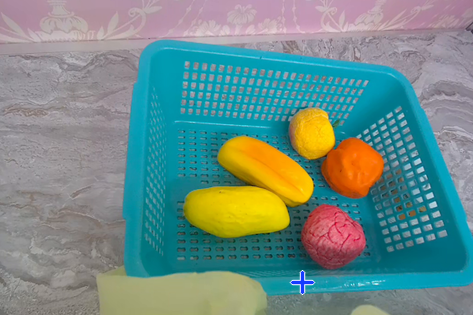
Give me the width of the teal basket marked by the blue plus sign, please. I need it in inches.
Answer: ~14.1 in
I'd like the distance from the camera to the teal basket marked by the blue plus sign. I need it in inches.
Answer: ~10.6 in
